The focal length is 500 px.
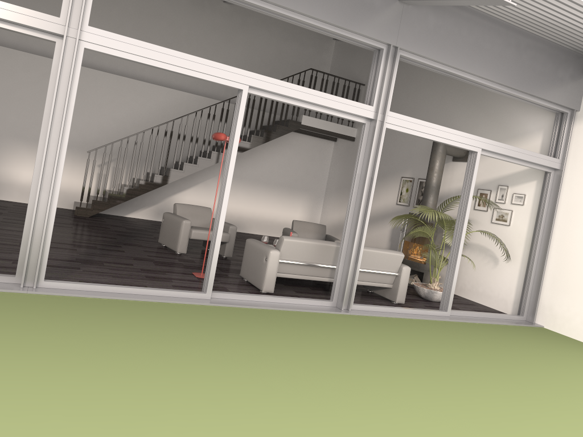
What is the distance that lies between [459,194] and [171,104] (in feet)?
21.4

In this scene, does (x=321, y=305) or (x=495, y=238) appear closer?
(x=321, y=305)

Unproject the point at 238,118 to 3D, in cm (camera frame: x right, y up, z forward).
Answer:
(-53, 81, 506)

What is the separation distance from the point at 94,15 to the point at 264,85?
8159 mm

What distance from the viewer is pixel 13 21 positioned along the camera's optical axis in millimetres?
4163

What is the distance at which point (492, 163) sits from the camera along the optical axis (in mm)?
8344

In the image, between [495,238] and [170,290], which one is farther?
[495,238]

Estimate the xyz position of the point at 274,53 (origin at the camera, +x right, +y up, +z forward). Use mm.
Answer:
(-444, 3844, 13348)

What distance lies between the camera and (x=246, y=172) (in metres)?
12.3

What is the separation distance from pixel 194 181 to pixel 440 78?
5.85 metres

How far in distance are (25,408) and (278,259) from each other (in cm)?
366

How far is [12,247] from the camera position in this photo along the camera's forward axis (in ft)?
19.6

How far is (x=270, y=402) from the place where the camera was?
9.90 ft

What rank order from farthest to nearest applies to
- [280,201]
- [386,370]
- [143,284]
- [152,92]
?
[280,201]
[152,92]
[143,284]
[386,370]

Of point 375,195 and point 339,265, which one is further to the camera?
point 375,195

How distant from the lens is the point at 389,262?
6.64 metres

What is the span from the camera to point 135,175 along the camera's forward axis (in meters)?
10.2

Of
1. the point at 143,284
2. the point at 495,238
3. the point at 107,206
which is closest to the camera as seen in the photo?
the point at 143,284

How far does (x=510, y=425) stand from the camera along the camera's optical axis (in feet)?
10.9

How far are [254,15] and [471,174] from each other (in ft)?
28.0

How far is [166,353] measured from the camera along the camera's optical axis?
3.49 metres

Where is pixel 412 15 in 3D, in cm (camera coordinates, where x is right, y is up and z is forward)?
(138, 209, 574)

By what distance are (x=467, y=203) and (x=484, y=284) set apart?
2269 millimetres
